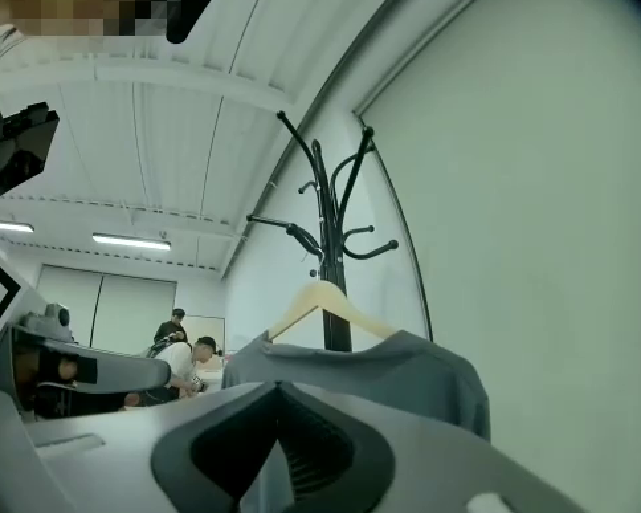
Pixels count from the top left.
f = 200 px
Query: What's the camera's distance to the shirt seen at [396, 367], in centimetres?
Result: Maybe 23.2 cm.
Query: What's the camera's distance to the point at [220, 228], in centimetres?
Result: Maybe 270.9 cm.
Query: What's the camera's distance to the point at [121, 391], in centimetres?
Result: Maybe 7.4 cm.
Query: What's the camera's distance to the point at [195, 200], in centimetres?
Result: Maybe 224.2 cm.
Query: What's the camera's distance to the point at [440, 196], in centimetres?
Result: Maybe 74.4 cm.
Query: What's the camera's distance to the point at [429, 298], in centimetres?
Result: Maybe 70.3 cm.
